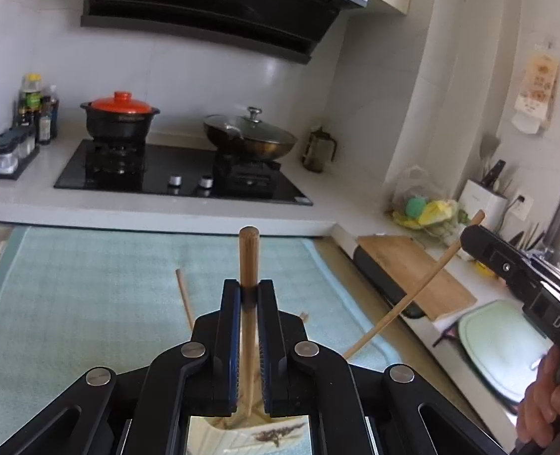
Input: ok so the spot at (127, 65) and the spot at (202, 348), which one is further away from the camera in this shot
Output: The spot at (127, 65)
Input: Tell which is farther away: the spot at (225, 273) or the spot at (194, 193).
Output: The spot at (194, 193)
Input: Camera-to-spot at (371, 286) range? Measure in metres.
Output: 0.762 m
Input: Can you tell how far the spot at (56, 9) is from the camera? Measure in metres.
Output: 0.668 m
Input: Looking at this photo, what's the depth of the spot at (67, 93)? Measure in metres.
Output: 0.860 m
